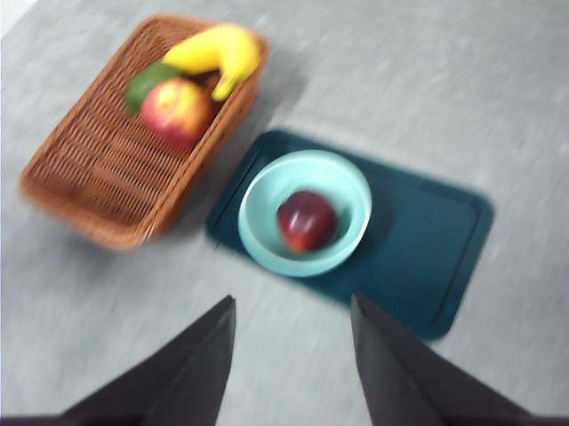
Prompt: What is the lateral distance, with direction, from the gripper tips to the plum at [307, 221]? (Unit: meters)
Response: Maybe 0.014 m right.

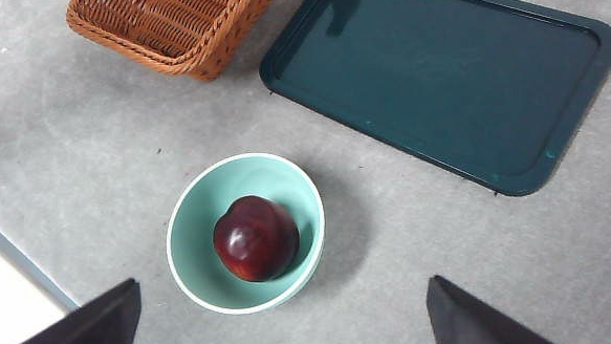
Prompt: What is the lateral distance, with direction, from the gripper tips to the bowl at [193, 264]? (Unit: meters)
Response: Maybe 0.072 m left.

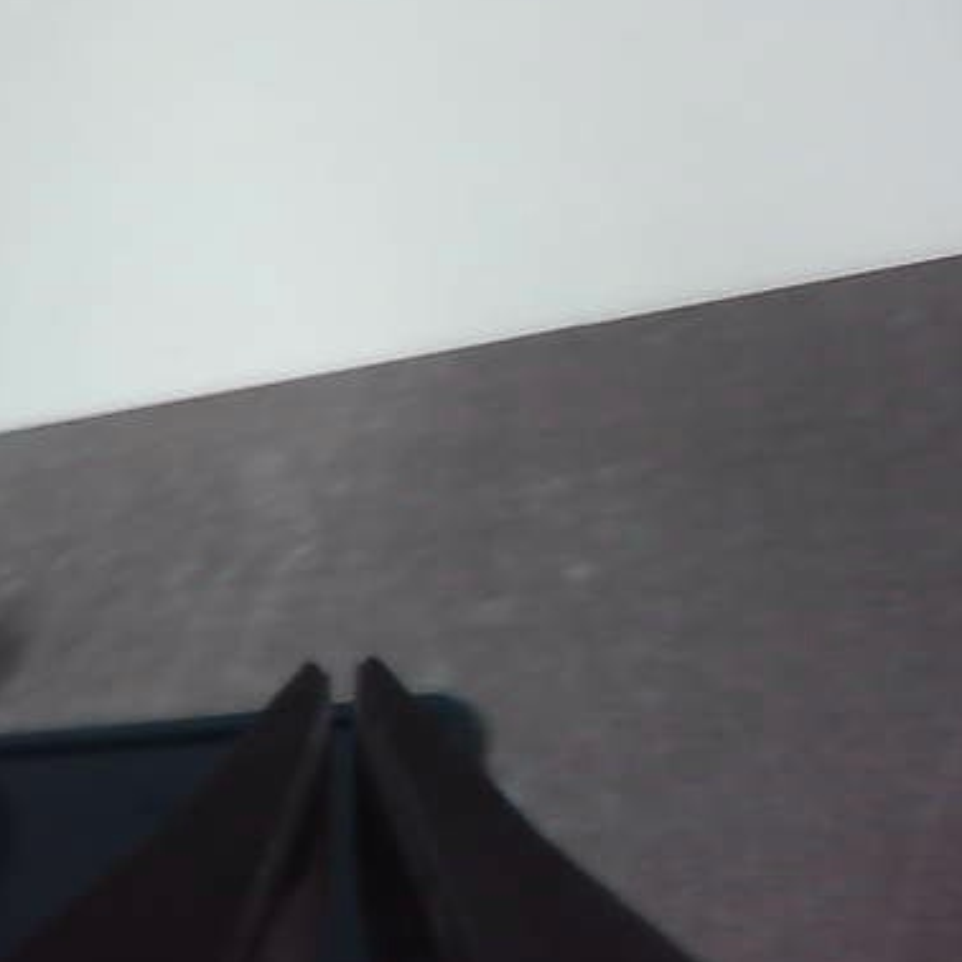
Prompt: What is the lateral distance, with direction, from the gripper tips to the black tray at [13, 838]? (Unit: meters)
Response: Maybe 0.133 m left.

